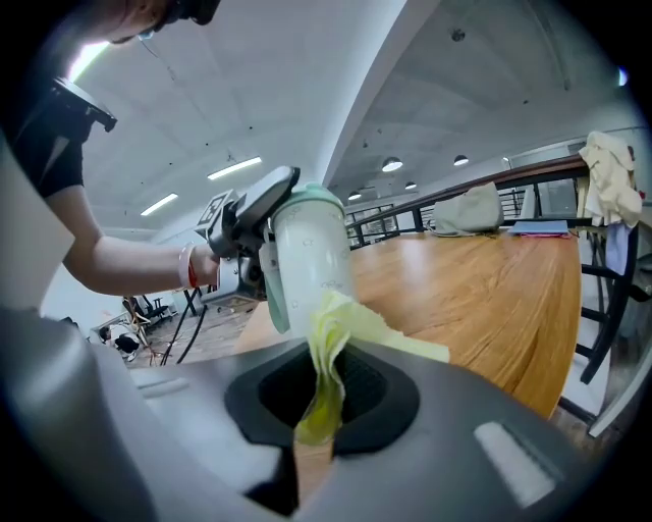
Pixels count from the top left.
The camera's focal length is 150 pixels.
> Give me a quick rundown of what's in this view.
A wide fisheye view of a large white room with a wooden table, with a pale container with a mint green top and a crumpled yellow cloth near the gripper. A person's arm reaches in from the left holding a dark handheld device, and there's a railing-like dark frame with fabric draped over it on the right. Ceiling lights are on in the background.
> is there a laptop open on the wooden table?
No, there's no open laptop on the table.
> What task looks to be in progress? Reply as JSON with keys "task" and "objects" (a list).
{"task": "handling a container and a yellow cloth at a table, possibly wiping the container", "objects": ["pale container with mint green top", "yellow cloth"]}
> If I'm looking through this camera, how far away is the cloth at (332, 347)?
Approx. 0.09 m.
> Could you check which is nearer to the camera, the spot at pixel (186, 231) or the spot at pixel (235, 131)?
The spot at pixel (235, 131).
